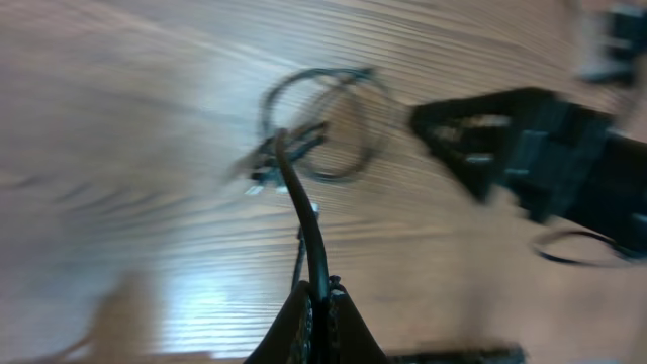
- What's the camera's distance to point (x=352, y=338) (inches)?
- I'd say 2.5 inches.
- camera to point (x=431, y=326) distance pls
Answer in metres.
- Somewhere near 0.515 metres.
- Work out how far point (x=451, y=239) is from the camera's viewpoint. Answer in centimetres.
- Roughly 49.6 centimetres from the viewpoint.
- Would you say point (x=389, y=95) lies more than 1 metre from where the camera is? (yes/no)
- no
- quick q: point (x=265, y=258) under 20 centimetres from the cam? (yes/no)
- no
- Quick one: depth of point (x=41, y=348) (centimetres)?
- The camera is 32.0 centimetres from point (x=41, y=348).
